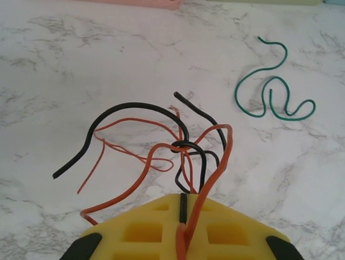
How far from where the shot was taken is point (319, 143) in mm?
335

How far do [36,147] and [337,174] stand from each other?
378 millimetres

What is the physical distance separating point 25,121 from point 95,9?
15.7 cm

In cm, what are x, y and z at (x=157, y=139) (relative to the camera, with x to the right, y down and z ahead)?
(-1.8, 1.0, 29.0)

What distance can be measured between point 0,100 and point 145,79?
15.5 cm

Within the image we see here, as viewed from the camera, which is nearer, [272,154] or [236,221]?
[236,221]

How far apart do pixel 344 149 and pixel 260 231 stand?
1.162 ft

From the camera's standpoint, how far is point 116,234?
0.065 meters

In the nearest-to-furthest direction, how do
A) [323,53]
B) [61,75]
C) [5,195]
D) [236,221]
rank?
[236,221] < [5,195] < [61,75] < [323,53]

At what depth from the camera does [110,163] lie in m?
0.274

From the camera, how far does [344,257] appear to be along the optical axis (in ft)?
1.010

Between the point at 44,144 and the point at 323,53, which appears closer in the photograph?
the point at 44,144

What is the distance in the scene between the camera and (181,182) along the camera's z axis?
0.285m

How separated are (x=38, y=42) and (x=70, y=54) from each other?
0.119 ft

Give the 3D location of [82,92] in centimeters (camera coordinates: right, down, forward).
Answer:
(-10.1, -4.2, 28.3)

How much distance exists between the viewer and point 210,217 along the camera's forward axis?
0.238 feet

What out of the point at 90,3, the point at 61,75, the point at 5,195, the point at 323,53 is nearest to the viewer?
the point at 5,195

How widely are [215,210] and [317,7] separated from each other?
1.438 ft

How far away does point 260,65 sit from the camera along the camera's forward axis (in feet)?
1.117

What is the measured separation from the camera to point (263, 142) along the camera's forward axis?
31.7cm

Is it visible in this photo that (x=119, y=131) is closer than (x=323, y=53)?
Yes

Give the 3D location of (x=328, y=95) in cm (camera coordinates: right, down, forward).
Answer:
(22.9, -5.1, 35.5)

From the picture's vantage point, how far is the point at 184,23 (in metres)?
0.329
